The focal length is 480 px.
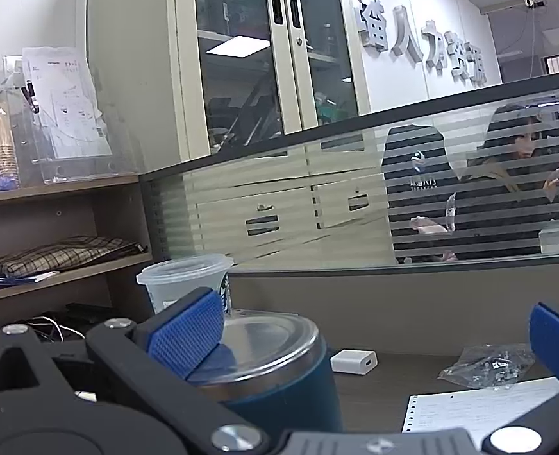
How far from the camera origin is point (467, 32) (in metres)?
3.685

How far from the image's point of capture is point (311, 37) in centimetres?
132.0

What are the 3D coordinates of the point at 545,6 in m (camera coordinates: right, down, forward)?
(2.550, -2.187, 3.799)

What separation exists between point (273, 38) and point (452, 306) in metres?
0.876

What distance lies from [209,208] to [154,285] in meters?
0.235

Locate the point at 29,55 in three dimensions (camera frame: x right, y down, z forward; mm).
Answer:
(-612, -379, 968)

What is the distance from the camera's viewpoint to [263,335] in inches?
5.19

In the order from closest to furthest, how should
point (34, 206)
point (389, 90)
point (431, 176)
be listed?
point (431, 176) → point (34, 206) → point (389, 90)

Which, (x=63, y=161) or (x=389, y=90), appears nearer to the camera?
(x=63, y=161)

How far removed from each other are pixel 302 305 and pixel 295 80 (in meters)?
0.698

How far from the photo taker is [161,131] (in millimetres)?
979

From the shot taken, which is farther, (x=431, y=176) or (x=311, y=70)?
(x=311, y=70)

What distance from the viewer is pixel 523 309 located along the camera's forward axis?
0.513m

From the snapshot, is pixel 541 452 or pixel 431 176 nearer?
pixel 541 452

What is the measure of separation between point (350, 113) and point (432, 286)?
97.1cm

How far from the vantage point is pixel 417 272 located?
1.981ft

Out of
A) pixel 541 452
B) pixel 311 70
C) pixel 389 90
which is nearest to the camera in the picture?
pixel 541 452

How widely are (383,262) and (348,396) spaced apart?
0.643ft

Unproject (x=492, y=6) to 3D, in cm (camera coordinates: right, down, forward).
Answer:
(208.3, -224.4, 410.1)

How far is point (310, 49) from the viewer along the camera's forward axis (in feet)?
4.322

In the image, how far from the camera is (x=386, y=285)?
63.8cm

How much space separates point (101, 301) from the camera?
45.75 inches

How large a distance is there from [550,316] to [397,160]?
0.523 m
